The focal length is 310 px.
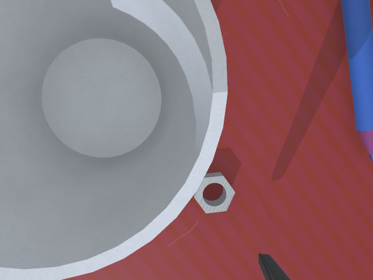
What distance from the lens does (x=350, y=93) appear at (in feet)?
0.47

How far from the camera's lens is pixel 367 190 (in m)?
0.15

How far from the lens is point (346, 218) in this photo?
0.15 meters

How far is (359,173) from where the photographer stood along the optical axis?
147 millimetres

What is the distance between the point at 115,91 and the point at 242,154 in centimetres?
6.4

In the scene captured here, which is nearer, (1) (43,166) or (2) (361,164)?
(1) (43,166)

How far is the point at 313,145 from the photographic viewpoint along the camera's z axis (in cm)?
14.4

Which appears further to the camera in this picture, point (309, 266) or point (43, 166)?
point (309, 266)

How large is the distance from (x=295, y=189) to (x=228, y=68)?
65 mm

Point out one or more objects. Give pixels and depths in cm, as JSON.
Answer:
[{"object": "cup", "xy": [102, 126], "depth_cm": 13.4}, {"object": "nut", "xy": [217, 203], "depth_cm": 13.9}, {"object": "pen", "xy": [360, 65], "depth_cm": 13.2}]

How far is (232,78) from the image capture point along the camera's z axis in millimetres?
139

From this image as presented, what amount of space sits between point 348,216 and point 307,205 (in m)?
0.02

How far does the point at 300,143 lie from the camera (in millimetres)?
144

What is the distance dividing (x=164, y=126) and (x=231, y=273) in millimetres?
83

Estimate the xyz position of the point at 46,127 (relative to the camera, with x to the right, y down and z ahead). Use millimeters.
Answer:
(-59, -5, 131)

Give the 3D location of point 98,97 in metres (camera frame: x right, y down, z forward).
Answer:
(-0.038, -0.019, 0.133)

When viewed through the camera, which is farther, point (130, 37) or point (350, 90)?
point (350, 90)

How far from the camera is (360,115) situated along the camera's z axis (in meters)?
0.14
